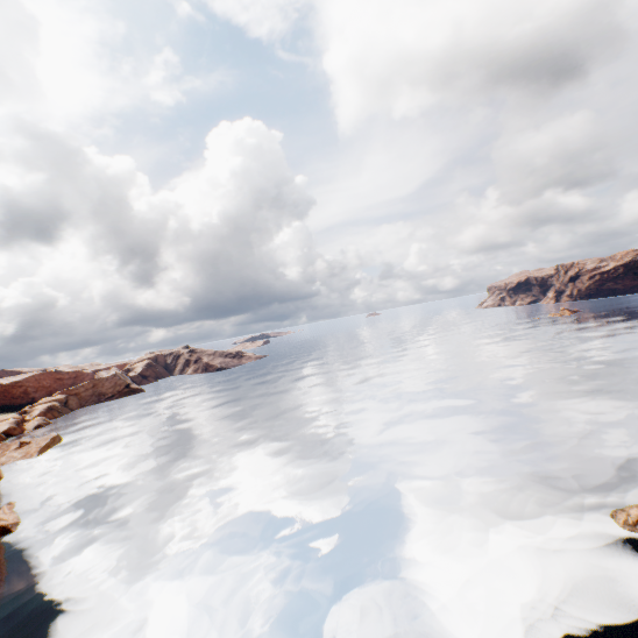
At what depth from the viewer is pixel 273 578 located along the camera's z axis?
2082 centimetres

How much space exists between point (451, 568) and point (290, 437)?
1093 inches

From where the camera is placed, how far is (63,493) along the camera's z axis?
39.7 meters

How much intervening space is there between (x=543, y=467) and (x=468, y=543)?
1075cm

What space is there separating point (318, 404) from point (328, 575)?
38249 millimetres

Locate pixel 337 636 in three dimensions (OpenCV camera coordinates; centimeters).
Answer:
(78, 1429, 1636)

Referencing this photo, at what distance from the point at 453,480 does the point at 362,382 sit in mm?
40760

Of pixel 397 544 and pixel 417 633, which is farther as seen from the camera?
pixel 397 544

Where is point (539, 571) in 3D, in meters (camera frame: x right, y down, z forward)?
(10.78, 12.43, 18.19)

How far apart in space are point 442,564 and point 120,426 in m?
66.1

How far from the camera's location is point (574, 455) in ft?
94.4

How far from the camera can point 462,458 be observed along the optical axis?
31571 millimetres

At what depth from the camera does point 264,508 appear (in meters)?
28.8

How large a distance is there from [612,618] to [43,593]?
31.0m

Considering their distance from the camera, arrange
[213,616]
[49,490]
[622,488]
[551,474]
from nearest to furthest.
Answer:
[213,616] → [622,488] → [551,474] → [49,490]

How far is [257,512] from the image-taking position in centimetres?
2826

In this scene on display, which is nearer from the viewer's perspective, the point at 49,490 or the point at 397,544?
the point at 397,544

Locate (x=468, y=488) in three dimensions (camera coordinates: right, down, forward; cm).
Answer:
(1068, 1227, 2667)

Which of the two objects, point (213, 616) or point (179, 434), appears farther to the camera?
point (179, 434)

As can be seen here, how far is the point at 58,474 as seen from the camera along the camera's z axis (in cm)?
4646

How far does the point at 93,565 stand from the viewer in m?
25.1

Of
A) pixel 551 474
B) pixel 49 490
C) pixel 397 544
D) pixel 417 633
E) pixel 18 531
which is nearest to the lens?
pixel 417 633

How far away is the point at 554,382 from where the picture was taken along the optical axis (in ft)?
158
